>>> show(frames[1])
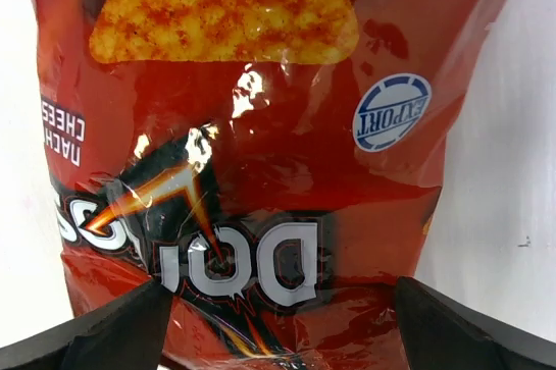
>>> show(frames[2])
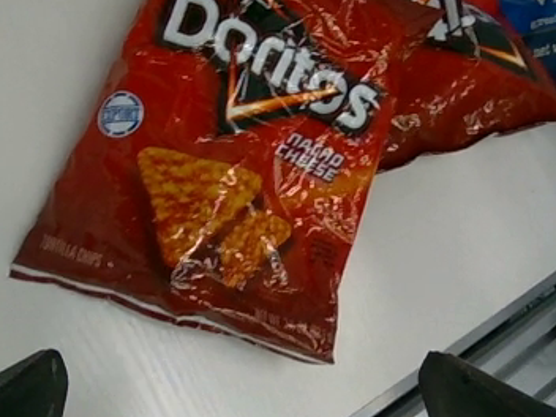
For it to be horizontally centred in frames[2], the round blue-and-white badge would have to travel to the right.
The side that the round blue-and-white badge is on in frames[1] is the right.
